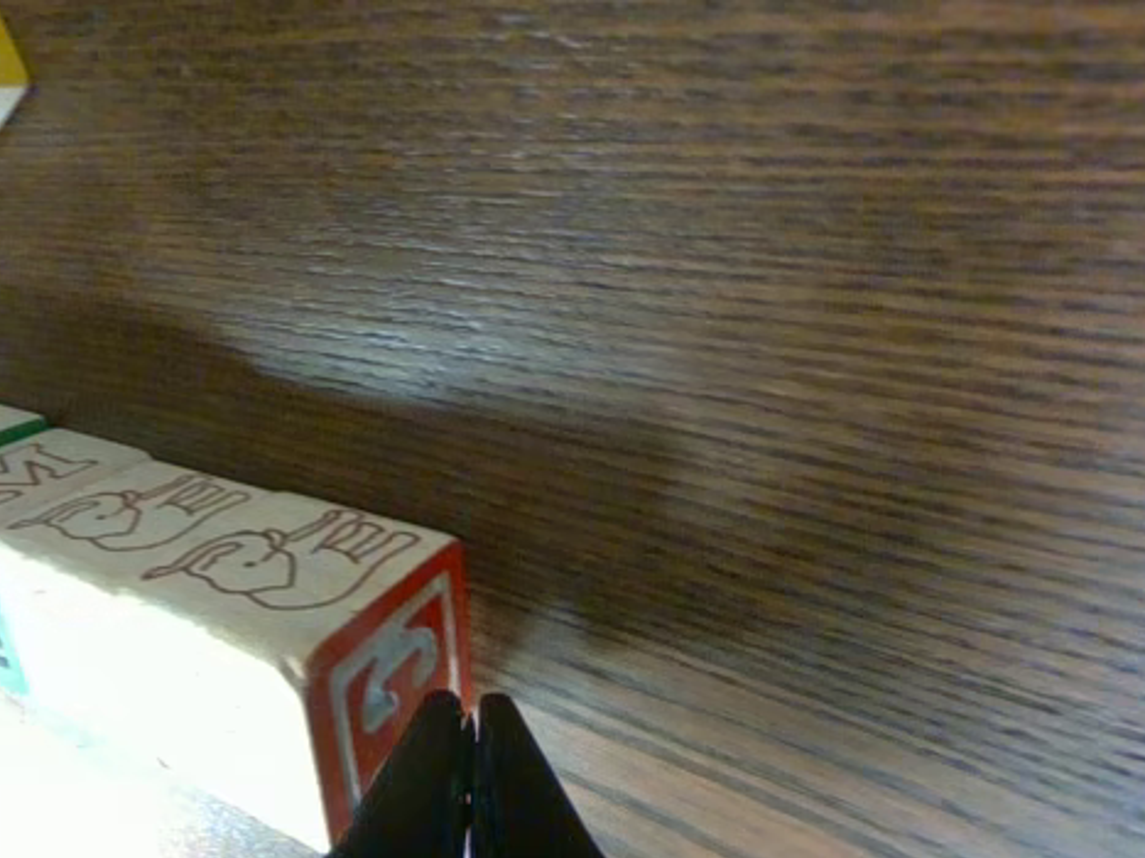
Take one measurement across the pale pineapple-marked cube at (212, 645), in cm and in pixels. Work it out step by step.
Real size ≈ 3.7 cm
Opposite edges: (155, 756), (291, 495)
Apparent size = √((291 - 155)² + (756 - 495)²) = 294 px
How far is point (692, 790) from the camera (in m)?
0.096
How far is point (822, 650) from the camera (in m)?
0.080
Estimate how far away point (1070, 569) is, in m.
0.066
